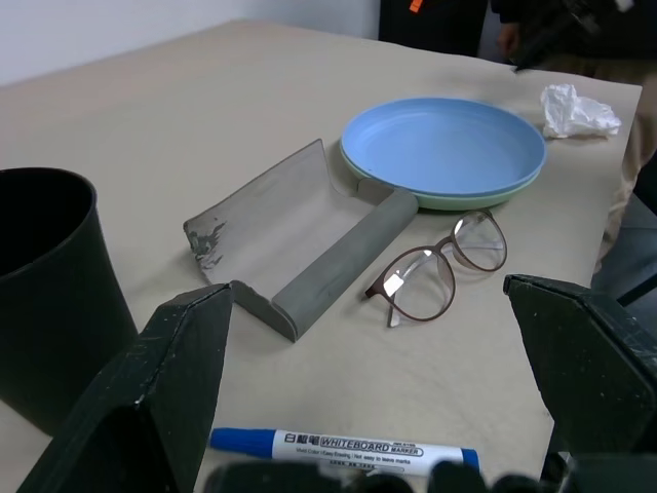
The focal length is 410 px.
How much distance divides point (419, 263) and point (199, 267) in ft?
0.48

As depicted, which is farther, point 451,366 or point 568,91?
point 568,91

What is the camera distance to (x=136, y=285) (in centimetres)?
27.1

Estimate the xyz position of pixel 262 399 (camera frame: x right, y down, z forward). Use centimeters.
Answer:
(-3.6, 8.1, 21.6)

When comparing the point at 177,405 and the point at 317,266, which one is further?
the point at 317,266

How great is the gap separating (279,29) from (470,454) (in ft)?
2.61

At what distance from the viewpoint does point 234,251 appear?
28.5 centimetres

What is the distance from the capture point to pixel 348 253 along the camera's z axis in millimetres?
259

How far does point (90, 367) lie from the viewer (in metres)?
0.17

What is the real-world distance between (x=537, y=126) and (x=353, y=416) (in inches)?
16.11

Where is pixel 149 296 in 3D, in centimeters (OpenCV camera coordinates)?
(-11.8, 3.1, 26.4)

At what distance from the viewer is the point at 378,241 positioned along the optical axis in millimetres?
280

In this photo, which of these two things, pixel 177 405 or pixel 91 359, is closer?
pixel 177 405

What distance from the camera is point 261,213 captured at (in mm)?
295

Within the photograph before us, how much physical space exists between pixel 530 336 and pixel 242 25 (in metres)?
0.85

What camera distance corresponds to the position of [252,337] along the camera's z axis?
9.64 inches

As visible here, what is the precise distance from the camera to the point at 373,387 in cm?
22.3

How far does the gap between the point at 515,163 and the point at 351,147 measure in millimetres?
152

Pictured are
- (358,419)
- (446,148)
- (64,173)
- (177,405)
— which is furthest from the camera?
(446,148)

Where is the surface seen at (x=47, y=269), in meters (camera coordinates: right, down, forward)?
(-0.093, 0.007, 0.133)

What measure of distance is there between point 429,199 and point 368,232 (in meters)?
0.07

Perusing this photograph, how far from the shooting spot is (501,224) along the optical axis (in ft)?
1.06

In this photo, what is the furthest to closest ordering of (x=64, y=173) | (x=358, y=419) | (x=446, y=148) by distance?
(x=446, y=148) → (x=358, y=419) → (x=64, y=173)
